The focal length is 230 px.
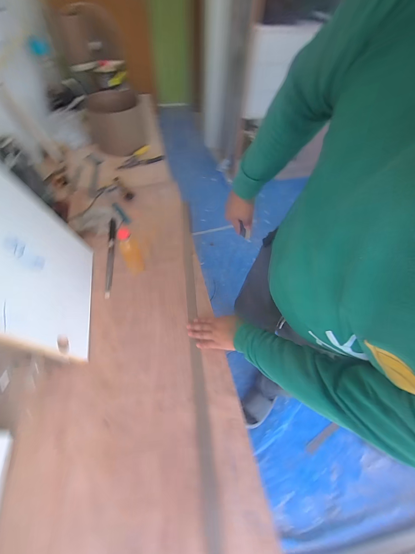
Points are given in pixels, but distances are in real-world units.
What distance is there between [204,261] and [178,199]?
673 millimetres

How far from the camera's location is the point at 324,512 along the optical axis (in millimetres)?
917

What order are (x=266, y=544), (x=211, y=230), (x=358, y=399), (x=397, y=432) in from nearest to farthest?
1. (x=397, y=432)
2. (x=358, y=399)
3. (x=266, y=544)
4. (x=211, y=230)

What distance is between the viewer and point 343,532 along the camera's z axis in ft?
2.892

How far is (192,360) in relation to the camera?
2.022 ft

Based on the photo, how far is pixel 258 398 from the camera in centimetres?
108.1

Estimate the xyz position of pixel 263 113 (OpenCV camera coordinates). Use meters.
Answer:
(0.479, -1.401, 2.018)

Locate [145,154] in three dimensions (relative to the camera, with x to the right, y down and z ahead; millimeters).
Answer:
(-308, -602, 1150)

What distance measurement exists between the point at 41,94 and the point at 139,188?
35.18 inches

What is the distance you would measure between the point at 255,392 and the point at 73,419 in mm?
807

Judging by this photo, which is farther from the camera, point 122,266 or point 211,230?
point 211,230

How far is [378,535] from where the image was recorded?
0.894 m

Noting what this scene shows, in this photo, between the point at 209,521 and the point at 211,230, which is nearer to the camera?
the point at 209,521

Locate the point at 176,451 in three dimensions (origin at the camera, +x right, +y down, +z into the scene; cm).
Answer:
(-6.8, 38.0, 50.1)

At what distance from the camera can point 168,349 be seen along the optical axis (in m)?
0.630

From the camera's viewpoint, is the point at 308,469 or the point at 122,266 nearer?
the point at 122,266

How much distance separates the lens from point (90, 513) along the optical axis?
0.443 meters

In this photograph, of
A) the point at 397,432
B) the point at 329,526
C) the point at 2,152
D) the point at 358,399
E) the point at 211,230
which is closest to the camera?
the point at 397,432

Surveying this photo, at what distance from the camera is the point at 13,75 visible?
1107 mm

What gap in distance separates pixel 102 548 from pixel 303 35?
8.300 feet

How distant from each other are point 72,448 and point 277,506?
889mm

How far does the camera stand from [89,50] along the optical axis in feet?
6.218

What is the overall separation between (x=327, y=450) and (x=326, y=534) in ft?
0.880
